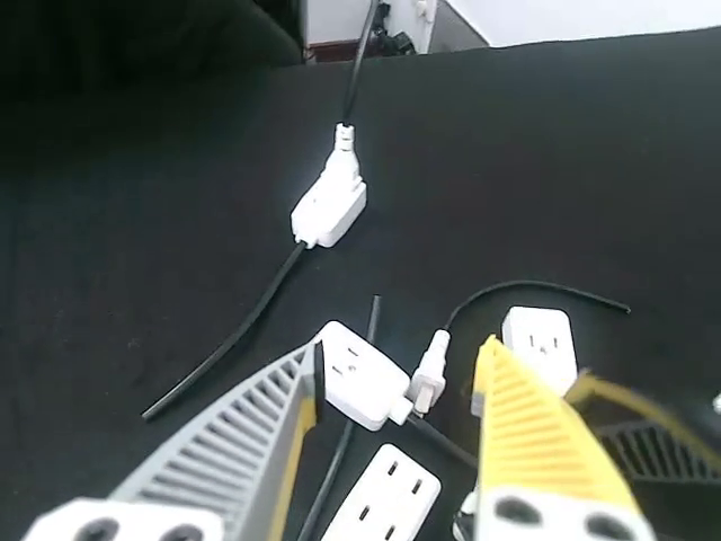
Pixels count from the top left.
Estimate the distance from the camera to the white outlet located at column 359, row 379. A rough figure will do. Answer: 24 centimeters
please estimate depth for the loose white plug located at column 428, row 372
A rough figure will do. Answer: 24 centimeters
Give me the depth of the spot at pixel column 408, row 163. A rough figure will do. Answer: 37 centimeters
